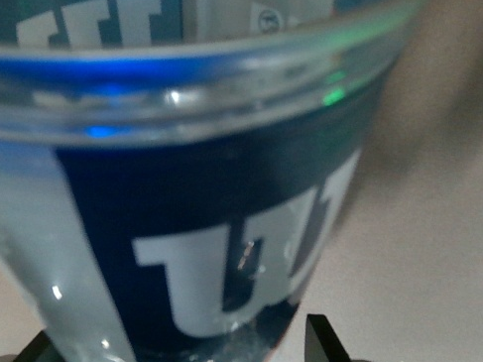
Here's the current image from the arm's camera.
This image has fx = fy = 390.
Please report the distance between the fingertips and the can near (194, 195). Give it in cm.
7.2
